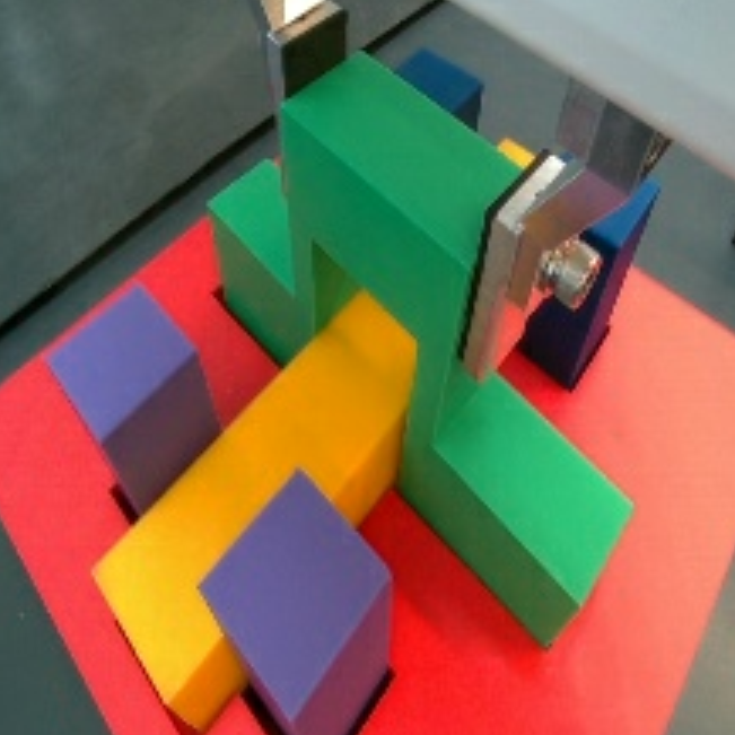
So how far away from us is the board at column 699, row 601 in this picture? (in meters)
0.16 m
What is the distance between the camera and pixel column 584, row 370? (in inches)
8 in
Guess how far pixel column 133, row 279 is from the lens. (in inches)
9 in
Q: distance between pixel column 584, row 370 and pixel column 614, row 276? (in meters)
0.04 m
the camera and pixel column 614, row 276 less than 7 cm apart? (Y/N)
N
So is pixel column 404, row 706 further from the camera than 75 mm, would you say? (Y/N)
Y
